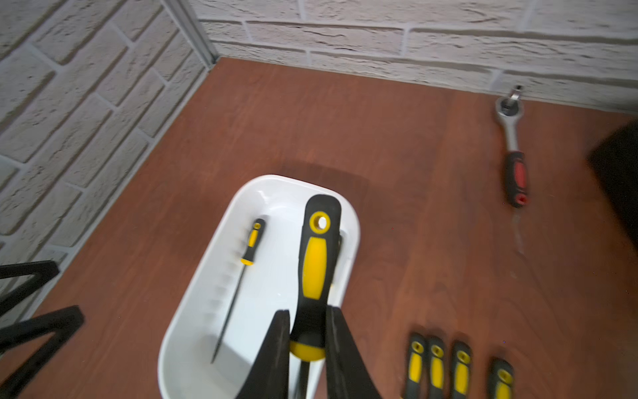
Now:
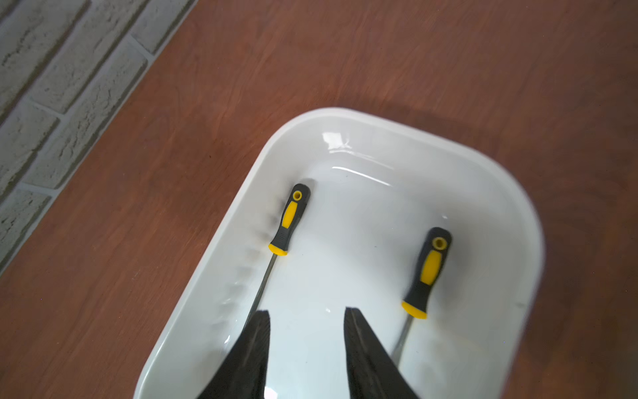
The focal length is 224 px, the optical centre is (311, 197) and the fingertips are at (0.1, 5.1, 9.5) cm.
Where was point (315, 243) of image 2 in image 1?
[270, 254]
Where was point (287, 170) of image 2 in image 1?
[250, 211]
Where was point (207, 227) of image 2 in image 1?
[199, 256]
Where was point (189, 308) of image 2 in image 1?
[190, 304]
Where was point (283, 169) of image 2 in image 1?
[247, 210]
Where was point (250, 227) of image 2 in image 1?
[227, 249]
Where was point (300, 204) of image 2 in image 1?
[259, 231]
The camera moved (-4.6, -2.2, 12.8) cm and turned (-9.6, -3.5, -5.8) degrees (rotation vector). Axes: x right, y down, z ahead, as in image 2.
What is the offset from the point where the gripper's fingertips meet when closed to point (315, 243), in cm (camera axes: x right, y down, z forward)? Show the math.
Same point in image 1: (270, 254)
Lens distortion: small
With the camera's turn undone = (270, 254) rotated by (9.6, 3.5, 5.8) degrees = (281, 211)
Parallax in x = 281 − 315 = -34 px
Pixels from centre = 281 − 311 = -30 px
Depth = (focal length × move right − pixels from centre × move ahead) / parallax = (224 × (-4.6) − (-30) × 12.8) / (-34) = (-1030.4 − (-384)) / (-34) = -646.4 / (-34) = 19.0 cm
Right of the camera ≈ 0.3 cm
Down from the camera ≈ 3.6 cm
Offset = (right, down, depth) − fingertips = (0.3, 3.6, 19.0) − (0.1, 5.1, 9.5) = (0.2, -1.5, 9.5) cm
Between the fingers? no
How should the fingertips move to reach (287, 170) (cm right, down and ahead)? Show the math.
Same point in image 1: (250, 211)
Lens distortion: small
With the camera's turn undone = (250, 211) rotated by (9.6, 3.5, 5.8) degrees = (265, 168)
Parallax in x = 265 − 287 = -22 px
Pixels from centre = 265 − 311 = -46 px
Depth = (focal length × move right − pixels from centre × move ahead) / parallax = (224 × (-4.6) − (-46) × 12.8) / (-22) = (-1030.4 − (-588.8)) / (-22) = -441.6 / (-22) = 20.1 cm
Right of the camera = (x − centre x) × depth / focal length = (287 − 311) × 20.1 / 224 = -2.2 cm
Down from the camera = (y − centre y) × depth / focal length = (170 − 197) × 20.1 / 224 = -2.4 cm
Offset = (right, down, depth) − fingertips = (-2.2, -2.4, 20.1) − (0.1, 5.1, 9.5) = (-2.3, -7.5, 10.6) cm
Between the fingers? no
